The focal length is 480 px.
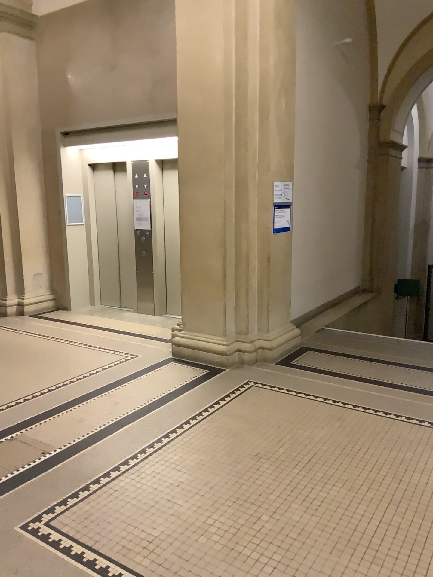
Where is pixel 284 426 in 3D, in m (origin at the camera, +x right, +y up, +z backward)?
(0.50, -1.04, -3.46)

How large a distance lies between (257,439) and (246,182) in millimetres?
2505

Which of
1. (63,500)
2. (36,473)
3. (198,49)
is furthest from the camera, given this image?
(198,49)

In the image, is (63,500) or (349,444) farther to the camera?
(349,444)

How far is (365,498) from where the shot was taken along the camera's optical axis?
2602 mm

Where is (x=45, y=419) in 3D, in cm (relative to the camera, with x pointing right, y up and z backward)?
(-127, -102, -358)

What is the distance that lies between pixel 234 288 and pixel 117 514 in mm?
2668

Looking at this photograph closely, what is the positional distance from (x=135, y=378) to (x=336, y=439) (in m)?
1.97

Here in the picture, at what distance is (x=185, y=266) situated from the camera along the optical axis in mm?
4941

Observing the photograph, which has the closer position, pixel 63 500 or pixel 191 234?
pixel 63 500

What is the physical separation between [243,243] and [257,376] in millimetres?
1314

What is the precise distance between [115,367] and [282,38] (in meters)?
3.61

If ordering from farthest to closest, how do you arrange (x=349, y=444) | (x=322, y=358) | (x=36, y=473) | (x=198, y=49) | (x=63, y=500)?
(x=322, y=358) → (x=198, y=49) → (x=349, y=444) → (x=36, y=473) → (x=63, y=500)

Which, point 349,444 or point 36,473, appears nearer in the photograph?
point 36,473

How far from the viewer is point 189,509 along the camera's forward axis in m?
2.53

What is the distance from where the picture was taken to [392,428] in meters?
3.39

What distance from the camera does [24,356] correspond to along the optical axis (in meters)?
4.97

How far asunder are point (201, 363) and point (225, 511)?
2.39 meters

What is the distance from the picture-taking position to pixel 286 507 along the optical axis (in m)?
2.54

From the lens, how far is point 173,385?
14.0 ft

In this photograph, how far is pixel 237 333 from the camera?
16.0 ft

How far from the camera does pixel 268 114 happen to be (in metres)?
4.67

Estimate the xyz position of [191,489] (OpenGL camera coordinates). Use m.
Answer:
(-0.14, -1.17, -2.71)
